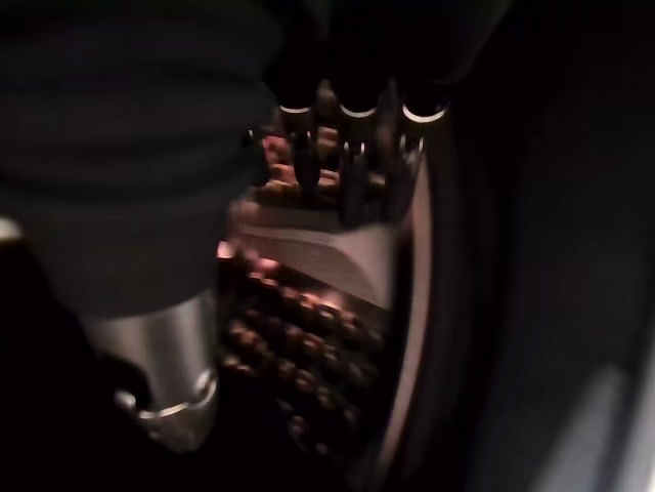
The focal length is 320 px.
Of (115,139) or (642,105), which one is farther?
(642,105)

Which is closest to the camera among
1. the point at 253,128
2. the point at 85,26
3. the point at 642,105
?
the point at 85,26

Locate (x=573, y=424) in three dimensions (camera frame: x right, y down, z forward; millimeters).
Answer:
(110, 69, 135)

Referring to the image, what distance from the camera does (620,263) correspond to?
122 mm

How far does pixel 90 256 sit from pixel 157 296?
1.6 cm

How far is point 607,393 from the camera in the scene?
12.9cm

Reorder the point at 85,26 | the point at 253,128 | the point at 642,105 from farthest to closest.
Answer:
the point at 642,105, the point at 253,128, the point at 85,26

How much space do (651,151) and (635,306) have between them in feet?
0.188

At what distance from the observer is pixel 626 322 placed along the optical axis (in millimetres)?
123

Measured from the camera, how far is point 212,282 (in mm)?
80

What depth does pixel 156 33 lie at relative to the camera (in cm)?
4.6

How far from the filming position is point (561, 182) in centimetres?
12.9

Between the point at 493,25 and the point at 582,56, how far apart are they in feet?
0.278

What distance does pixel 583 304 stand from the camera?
0.425 feet

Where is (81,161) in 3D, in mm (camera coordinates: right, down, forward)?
(-36, -16, 51)

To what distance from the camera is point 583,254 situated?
0.127m

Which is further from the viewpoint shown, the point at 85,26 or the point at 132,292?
the point at 132,292

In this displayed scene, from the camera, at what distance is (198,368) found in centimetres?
8.9

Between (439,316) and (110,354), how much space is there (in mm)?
135

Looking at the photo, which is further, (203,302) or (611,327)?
(611,327)

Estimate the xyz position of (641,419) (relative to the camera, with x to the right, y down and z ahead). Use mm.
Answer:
(128, 62, 124)

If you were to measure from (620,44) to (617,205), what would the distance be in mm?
58

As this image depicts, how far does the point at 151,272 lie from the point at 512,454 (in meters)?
0.172
